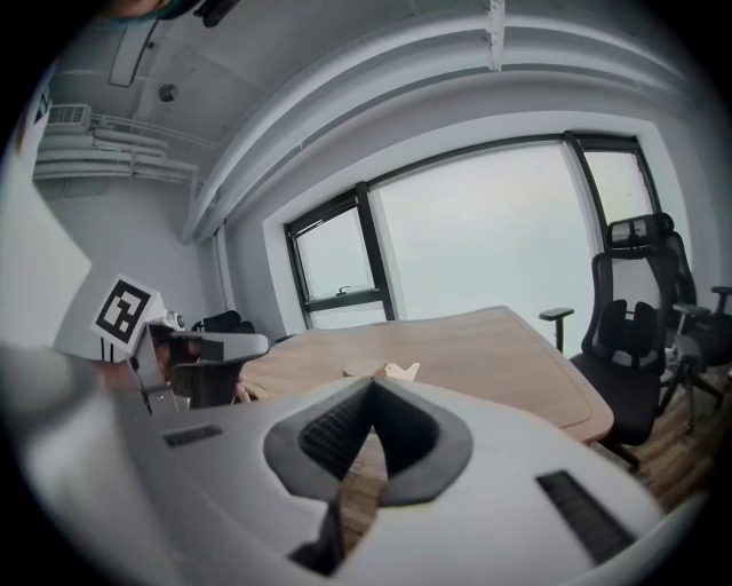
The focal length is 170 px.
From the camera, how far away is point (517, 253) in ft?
3.11

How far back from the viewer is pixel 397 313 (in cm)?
134.0

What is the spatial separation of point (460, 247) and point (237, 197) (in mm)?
1866

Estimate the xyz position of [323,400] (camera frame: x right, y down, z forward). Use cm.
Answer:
(-2.3, 5.4, 7.5)

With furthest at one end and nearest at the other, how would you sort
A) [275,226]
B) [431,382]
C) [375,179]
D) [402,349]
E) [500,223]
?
1. [275,226]
2. [375,179]
3. [500,223]
4. [402,349]
5. [431,382]

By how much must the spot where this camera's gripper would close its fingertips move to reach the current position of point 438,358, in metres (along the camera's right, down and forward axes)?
(0.218, 0.155, 0.378)

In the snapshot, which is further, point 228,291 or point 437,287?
point 228,291

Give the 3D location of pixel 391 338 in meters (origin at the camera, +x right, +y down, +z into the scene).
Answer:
(0.103, 0.218, 0.767)

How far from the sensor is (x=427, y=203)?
1.16 meters

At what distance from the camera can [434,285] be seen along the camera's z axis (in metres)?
1.24

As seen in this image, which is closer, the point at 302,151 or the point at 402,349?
the point at 402,349

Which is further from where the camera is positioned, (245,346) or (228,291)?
(228,291)

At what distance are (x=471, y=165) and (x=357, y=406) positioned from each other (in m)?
1.50

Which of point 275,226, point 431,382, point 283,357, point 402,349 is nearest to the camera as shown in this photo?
point 431,382

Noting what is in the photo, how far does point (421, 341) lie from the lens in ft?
2.10

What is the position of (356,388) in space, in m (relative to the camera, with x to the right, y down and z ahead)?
(-0.007, 0.055, 0.089)

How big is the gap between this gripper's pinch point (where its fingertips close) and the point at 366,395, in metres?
0.02

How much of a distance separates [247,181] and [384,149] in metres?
1.06

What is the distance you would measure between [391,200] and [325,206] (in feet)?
1.99

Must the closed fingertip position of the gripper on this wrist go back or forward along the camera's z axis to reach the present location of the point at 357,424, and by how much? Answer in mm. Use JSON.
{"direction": "back", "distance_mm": 24}

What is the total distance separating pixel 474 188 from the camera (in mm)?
997

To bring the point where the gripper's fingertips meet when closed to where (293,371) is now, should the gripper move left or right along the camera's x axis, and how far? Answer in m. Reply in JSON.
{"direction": "left", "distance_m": 0.298}

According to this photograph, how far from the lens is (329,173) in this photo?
1.06 metres

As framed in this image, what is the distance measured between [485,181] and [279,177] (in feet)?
5.34

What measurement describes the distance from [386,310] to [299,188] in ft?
3.90

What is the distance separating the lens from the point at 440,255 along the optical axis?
3.883 ft

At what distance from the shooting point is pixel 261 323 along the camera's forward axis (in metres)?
1.64
